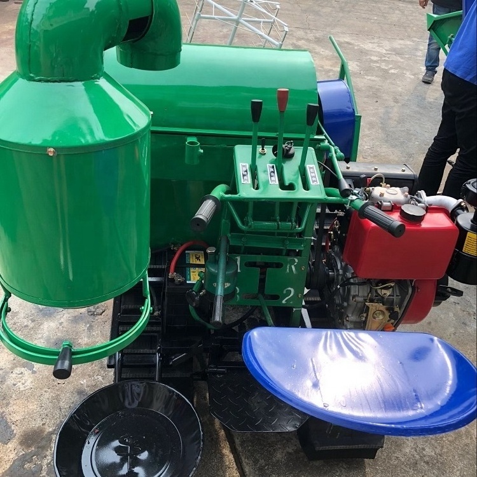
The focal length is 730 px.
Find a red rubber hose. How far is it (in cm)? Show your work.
Pixel: (182, 250)
Edge pixels: (169, 269), (201, 240)
Apparent size = √((201 − 169)² + (269 − 240)²) = 43 px
Actual size ≈ 14.3 cm
Depth = focal length × actual size ÷ apparent size = 730 × 14.3 ÷ 43 = 242.8 cm
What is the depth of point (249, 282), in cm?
230.9
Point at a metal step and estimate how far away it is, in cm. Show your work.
Pixel: (249, 405)
Edge pixels: (208, 386), (299, 427)
Apparent size = √((299 − 208)² + (427 − 386)²) = 100 px
Actual size ≈ 30.9 cm
Depth = focal length × actual size ÷ apparent size = 730 × 30.9 ÷ 100 = 225.6 cm
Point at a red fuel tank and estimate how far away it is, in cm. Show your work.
Pixel: (401, 250)
Edge pixels: (343, 254), (456, 240)
Apparent size = √((456 − 343)² + (254 − 240)²) = 114 px
Actual size ≈ 34.3 cm
Depth = focal length × actual size ÷ apparent size = 730 × 34.3 ÷ 114 = 219.6 cm
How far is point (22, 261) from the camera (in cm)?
184.6
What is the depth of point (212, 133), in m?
2.29
